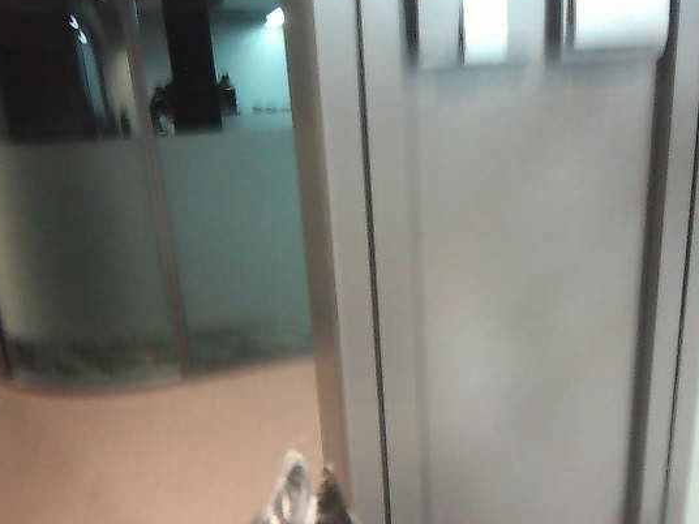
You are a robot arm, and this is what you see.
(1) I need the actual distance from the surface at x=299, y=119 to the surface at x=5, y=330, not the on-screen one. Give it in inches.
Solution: Measured point to point, the surface at x=299, y=119 and the surface at x=5, y=330 are 113.7 in apart.
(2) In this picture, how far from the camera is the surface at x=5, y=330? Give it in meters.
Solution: From where the picture was taken, the surface at x=5, y=330 is about 2.786 m away.
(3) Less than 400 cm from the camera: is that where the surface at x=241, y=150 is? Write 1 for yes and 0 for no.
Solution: 1
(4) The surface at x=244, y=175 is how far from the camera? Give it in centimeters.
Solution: Seen from the camera, the surface at x=244, y=175 lies at a depth of 265.0 cm.
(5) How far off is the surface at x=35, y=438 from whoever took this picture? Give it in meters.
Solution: The distance from the camera to the surface at x=35, y=438 is 2.412 m.
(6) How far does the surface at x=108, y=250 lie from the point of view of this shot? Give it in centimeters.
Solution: From the viewpoint of this photo, the surface at x=108, y=250 is 264.7 cm away.
